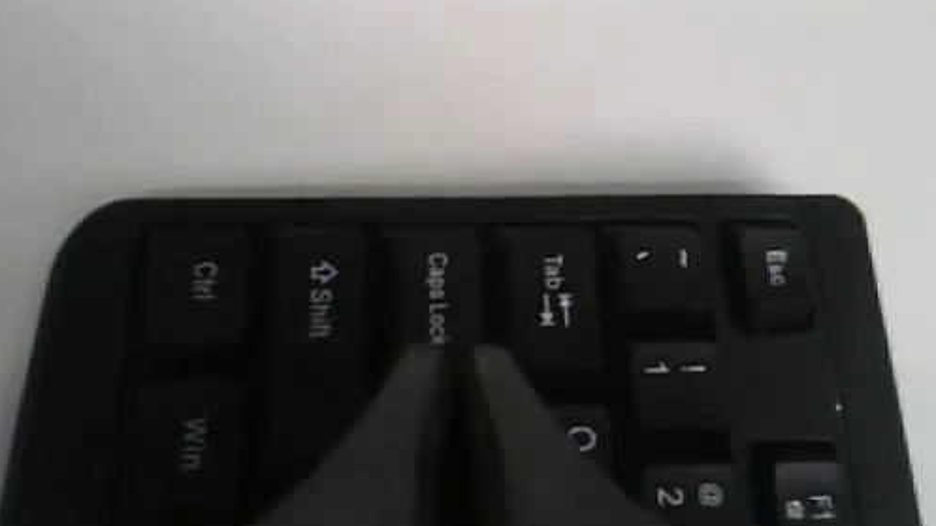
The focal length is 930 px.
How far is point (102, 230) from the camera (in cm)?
15.4
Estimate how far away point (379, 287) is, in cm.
15.1
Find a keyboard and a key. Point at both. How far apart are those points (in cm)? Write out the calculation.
Keyboard: at (697, 336), depth ≈ 15.2 cm
Key: at (194, 274), depth ≈ 14.8 cm
Difference in the image plane ≈ 8.2 cm
Depth difference = 15.2 − 14.8 = 0.4 cm
Straight-line distance = √(difference in the image plane² + depth difference²) = √(8.2² + 0.4²) = 8.2 cm
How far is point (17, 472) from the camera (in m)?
0.14
